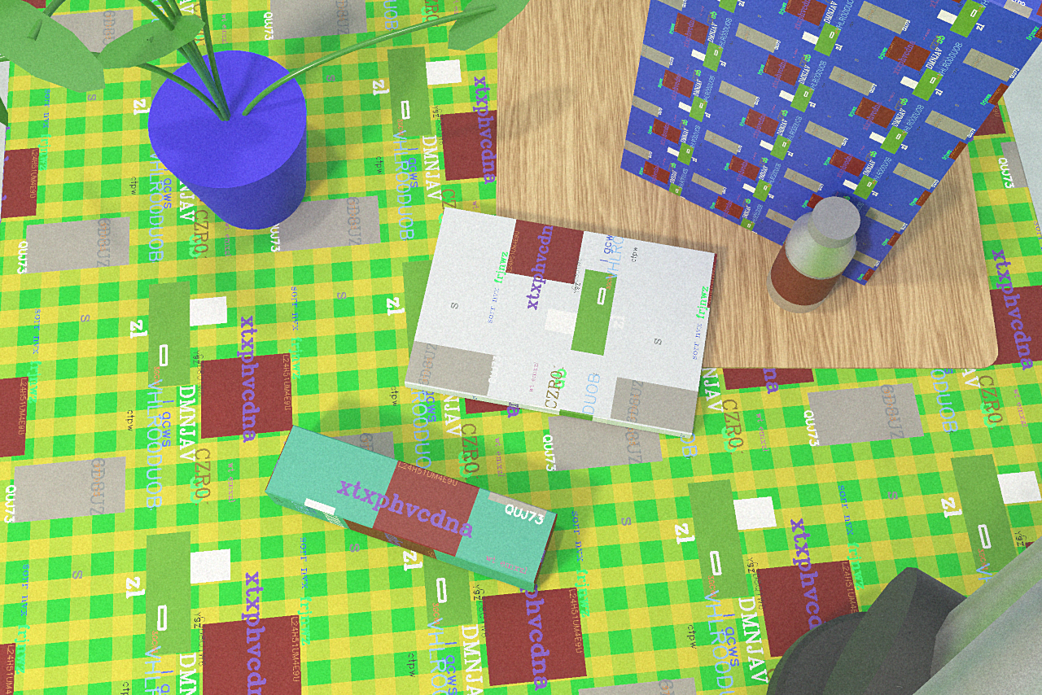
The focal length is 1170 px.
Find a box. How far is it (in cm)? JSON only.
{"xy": [412, 508], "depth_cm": 74.1}
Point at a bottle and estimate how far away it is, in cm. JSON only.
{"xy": [814, 255], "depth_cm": 75.0}
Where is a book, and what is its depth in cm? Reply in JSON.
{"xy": [564, 322], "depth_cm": 81.2}
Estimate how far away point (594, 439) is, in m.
0.80
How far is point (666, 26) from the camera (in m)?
0.69
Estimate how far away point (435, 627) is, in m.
0.75
